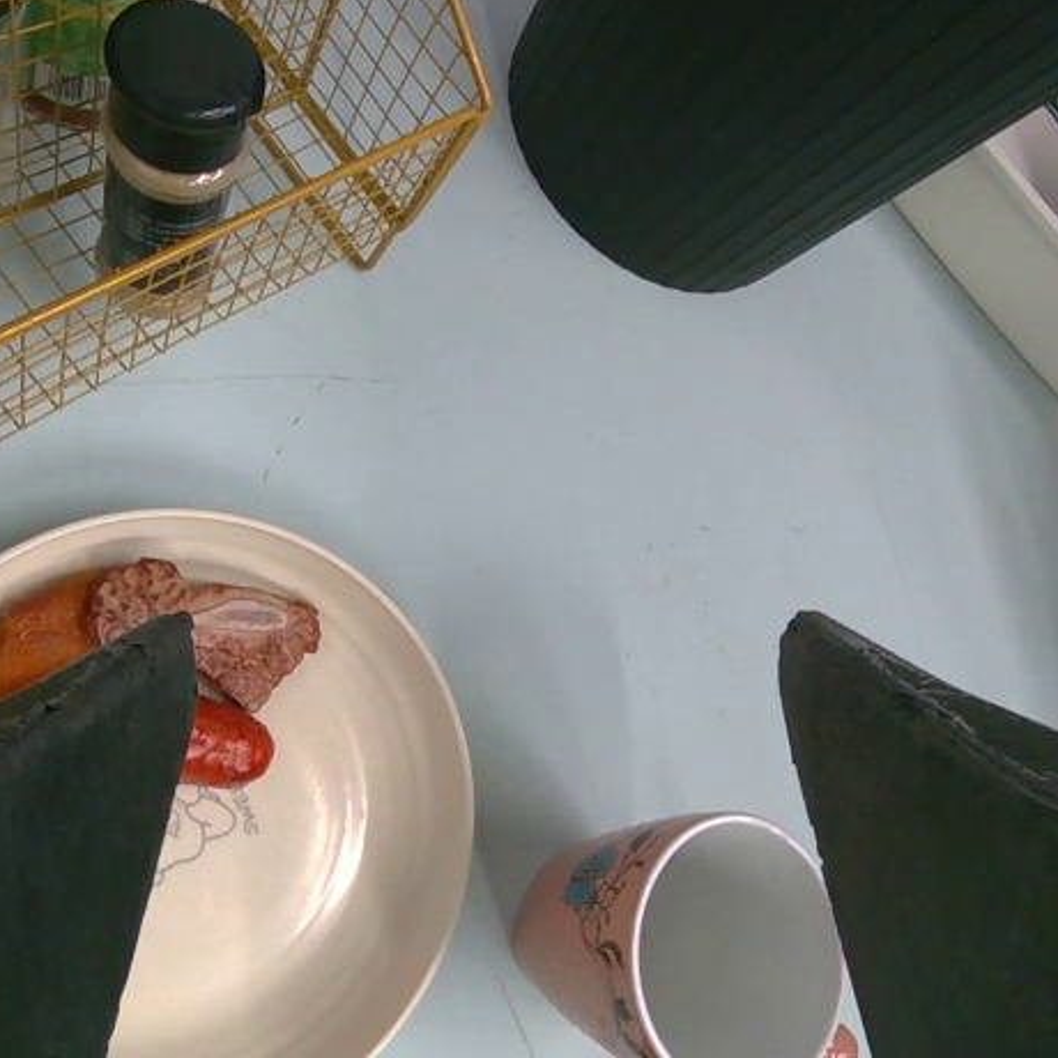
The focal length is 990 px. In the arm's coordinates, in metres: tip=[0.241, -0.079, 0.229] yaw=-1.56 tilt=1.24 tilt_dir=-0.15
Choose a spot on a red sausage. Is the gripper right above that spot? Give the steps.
Red sausage: at (228, 744)
Spot straight below the gripper: (235, 751)
Offset right in the picture ≈ -0.002 m
Offset up in the picture ≈ 0.002 m
Picture right, in the arm's axes = (cos(yaw), sin(yaw)) = (cos(-1.56), sin(-1.56)) = (0.011, -1.000)
Picture up, in the arm's axes = (-sin(yaw), cos(yaw)) = (1.000, 0.011)
Move = offset right × picture right + offset up × picture up = -0.002 × (0.011, -1.000) + 0.002 × (1.000, 0.011) = (0.002, 0.002) m
Goal = tip + move = (0.241, -0.079) + (0.002, 0.002) = (0.243, -0.077) m
Length of the move = √(0.002² + 0.002²) = 0.003 m
Lined up (within 0.02 m)? 0.003 < 0.02, so yes
